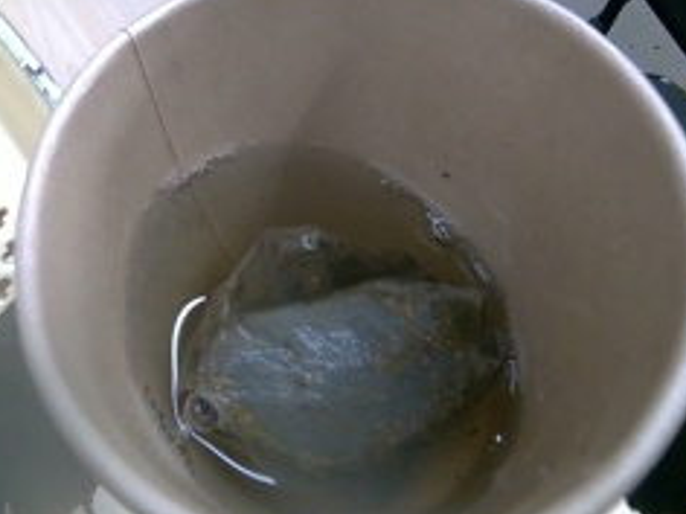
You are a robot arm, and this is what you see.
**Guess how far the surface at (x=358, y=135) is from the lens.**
0.116 m

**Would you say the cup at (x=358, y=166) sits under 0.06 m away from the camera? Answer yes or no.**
no

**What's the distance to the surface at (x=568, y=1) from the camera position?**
1.445 m

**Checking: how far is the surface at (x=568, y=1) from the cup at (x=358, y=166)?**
1.520 m

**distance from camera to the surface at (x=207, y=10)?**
0.084 m

